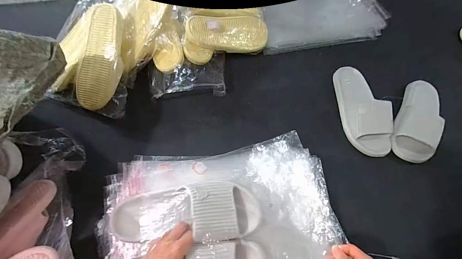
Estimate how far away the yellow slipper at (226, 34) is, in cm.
66.5
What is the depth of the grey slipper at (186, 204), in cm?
43.2
